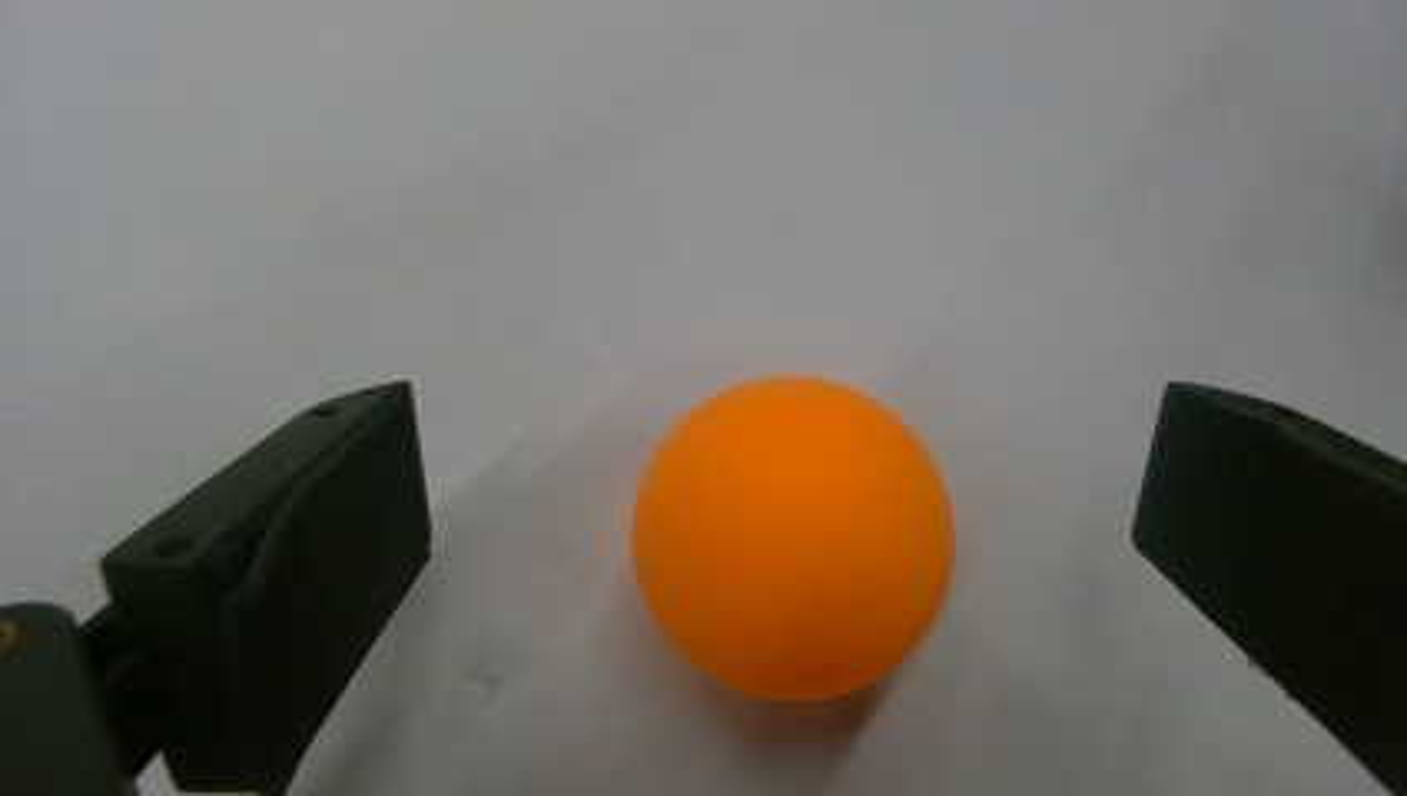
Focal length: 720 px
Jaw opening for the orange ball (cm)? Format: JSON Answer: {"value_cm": 3.7}
